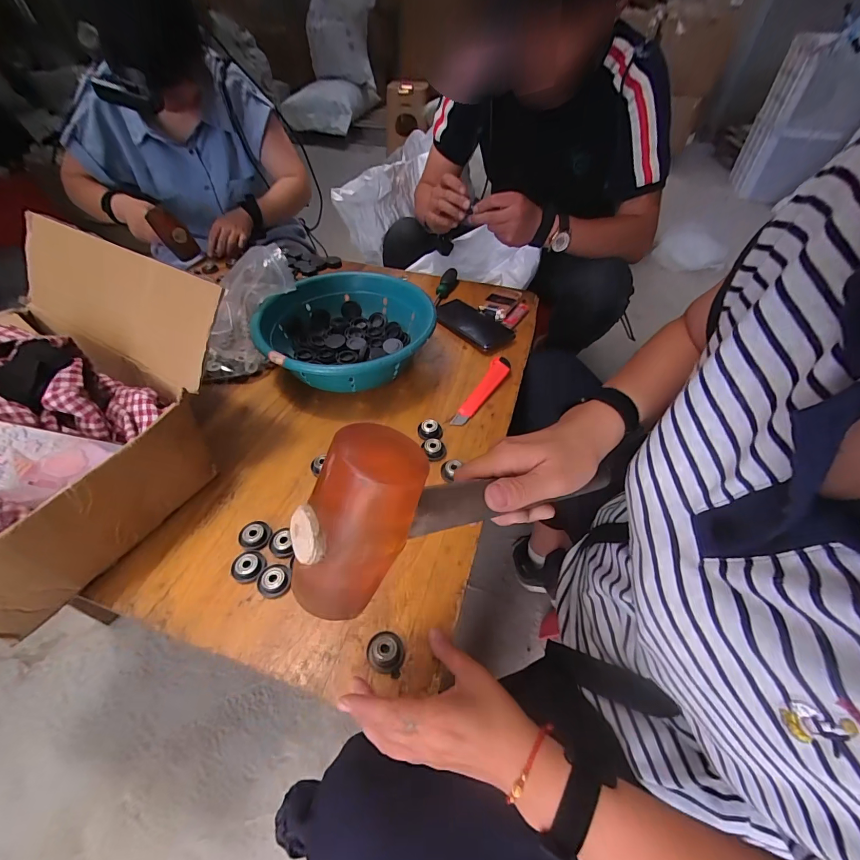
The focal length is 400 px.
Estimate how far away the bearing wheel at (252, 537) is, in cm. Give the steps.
Endpoints: (238, 535), (271, 535)
True size ≈ 3.6 cm
Apparent size = 271 − 238 = 33 px
Distance = focal length × true size / apparent size = 400 × 3.6 / 33 = 43.6 cm
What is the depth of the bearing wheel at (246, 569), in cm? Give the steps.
Endpoints: (231, 566), (266, 566)
True size ≈ 3.6 cm
Apparent size = 266 − 231 = 35 px
Distance = focal length × true size / apparent size = 400 × 3.6 / 35 = 41.1 cm
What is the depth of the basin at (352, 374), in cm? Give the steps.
Endpoints: (250, 328), (435, 328)
True size ≈ 29.2 cm
Apparent size = 435 − 250 = 185 px
Distance = focal length × true size / apparent size = 400 × 29.2 / 185 = 63.1 cm
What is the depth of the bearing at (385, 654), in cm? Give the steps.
Endpoints: (390, 631), (391, 677)
True size ≈ 4.2 cm
Apparent size = √((391 − 390)² + (677 − 631)²) = 46 px
Distance = focal length × true size / apparent size = 400 × 4.2 / 46 = 36.5 cm
